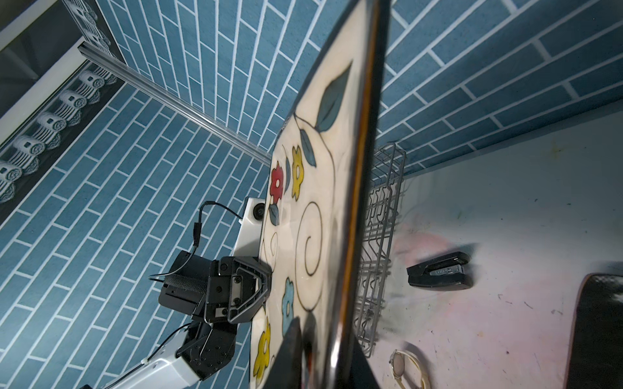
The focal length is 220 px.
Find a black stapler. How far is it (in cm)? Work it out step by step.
Pixel: (438, 274)
Endpoints: (408, 275), (463, 270)
Apparent size = sqrt((463 - 408)^2 + (275 - 270)^2) = 55 px
Physical size ≈ 8.8 cm
Depth = focal length * physical size / apparent size = 220 * 8.8 / 55 = 35.2 cm
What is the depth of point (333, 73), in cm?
8.3
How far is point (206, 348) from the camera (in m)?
0.291
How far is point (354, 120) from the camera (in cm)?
6.0
